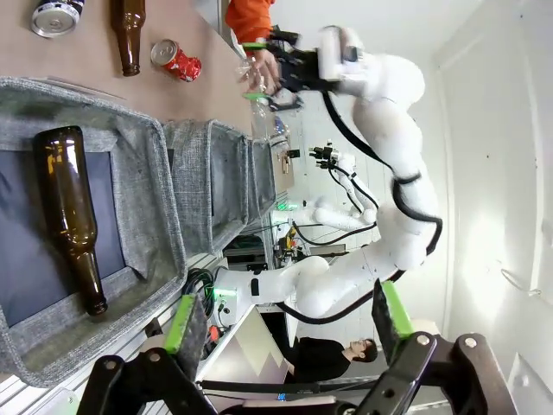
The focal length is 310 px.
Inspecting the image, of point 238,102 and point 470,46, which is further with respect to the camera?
point 470,46

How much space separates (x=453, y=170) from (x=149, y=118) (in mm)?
3848

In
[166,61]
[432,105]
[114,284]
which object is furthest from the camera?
[432,105]

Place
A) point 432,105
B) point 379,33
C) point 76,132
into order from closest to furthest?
point 76,132 < point 379,33 < point 432,105

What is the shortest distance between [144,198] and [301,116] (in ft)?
12.21

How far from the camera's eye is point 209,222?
476 millimetres

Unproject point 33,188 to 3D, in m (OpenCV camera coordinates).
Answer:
(-0.246, -0.025, 0.242)

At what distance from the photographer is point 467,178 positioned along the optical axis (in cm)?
299.3

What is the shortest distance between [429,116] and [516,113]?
68.04 inches

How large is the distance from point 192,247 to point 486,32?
2.90 m

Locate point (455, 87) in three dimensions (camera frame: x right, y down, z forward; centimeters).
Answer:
(200.2, -141.0, 290.8)

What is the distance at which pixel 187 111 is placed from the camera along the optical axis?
2.030ft

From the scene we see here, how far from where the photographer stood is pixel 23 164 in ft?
0.75

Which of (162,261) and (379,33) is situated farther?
(379,33)

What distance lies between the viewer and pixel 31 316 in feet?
0.72

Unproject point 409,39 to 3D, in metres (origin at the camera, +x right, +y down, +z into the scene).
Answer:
(1.474, -1.940, 2.881)

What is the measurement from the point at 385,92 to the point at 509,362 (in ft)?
9.42

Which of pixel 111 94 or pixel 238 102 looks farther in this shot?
pixel 238 102

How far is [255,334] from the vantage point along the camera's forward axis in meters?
1.19

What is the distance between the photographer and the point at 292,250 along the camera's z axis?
2713mm

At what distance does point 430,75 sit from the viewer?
337.1 centimetres

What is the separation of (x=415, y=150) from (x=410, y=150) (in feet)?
0.04

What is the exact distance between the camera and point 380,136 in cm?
53.0
